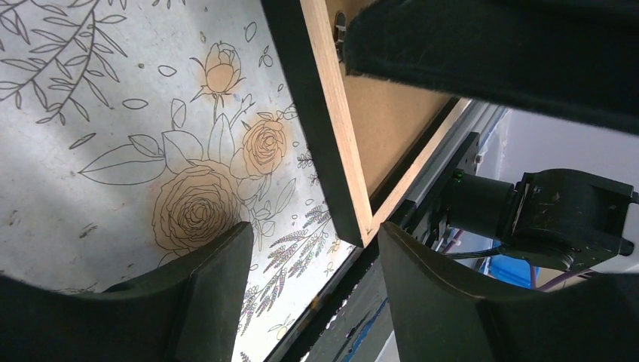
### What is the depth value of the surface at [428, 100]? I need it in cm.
26.1

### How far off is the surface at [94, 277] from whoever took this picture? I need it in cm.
10.5

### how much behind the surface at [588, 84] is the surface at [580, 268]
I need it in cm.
20.9

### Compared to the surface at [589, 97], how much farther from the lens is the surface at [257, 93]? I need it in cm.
6.5

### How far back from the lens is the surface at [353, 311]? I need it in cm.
26.3

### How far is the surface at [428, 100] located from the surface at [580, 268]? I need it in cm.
20.3

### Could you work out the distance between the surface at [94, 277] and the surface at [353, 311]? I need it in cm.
20.0

